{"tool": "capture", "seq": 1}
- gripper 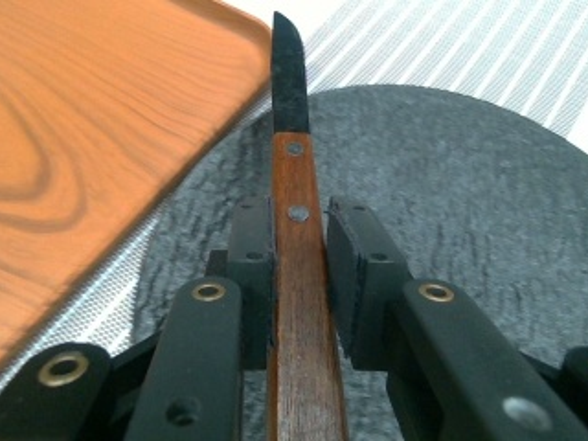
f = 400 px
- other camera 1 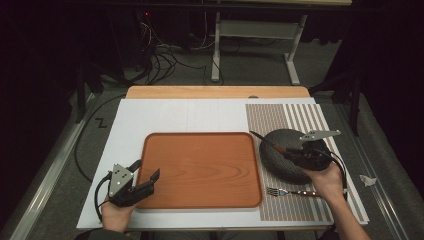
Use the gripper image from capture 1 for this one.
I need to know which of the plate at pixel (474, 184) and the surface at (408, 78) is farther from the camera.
The surface at (408, 78) lies farther out.
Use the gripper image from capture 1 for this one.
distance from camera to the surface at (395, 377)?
7.7 cm, roughly.
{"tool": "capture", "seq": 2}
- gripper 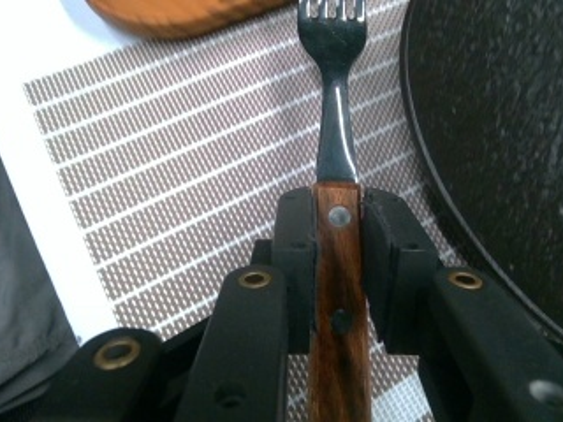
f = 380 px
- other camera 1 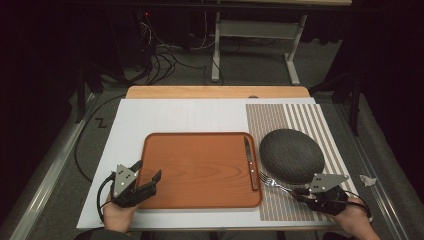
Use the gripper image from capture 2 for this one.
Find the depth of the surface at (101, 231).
12.4 cm.
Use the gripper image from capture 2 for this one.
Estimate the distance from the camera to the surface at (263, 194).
13.1 cm from the camera.
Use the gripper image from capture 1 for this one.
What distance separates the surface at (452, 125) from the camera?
Close to 19.1 cm.
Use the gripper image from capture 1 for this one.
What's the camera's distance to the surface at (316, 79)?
About 22.5 cm.
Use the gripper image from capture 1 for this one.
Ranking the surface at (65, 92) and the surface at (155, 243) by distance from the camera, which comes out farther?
The surface at (65, 92) sits farther back.
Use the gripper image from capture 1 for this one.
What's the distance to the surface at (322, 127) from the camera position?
Its depth is about 18.7 cm.
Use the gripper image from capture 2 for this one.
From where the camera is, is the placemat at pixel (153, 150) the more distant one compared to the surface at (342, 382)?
yep
